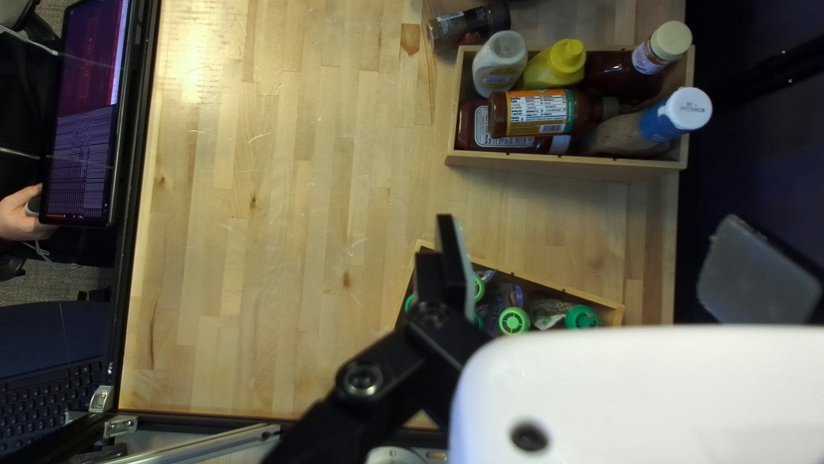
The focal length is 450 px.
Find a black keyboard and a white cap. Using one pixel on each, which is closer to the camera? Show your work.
Black keyboard: pixel (41, 393), depth: about 80.2 cm
White cap: pixel (688, 107), depth: about 42.7 cm
Compare the depths: 42.7 < 80.2
Closer to the camera: white cap
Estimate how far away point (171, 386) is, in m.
0.628
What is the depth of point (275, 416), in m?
0.625
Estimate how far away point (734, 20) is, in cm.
76.6
